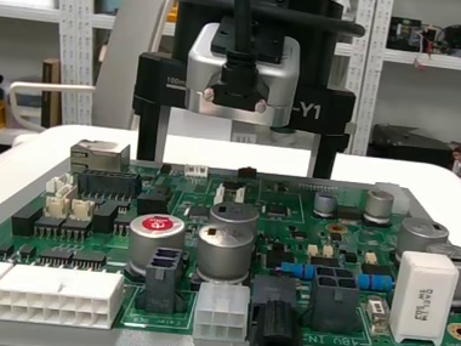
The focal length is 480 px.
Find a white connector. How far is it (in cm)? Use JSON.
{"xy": [18, 293], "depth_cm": 12.9}
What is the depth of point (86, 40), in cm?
246.7
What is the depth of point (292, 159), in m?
0.85
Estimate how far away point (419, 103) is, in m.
3.07
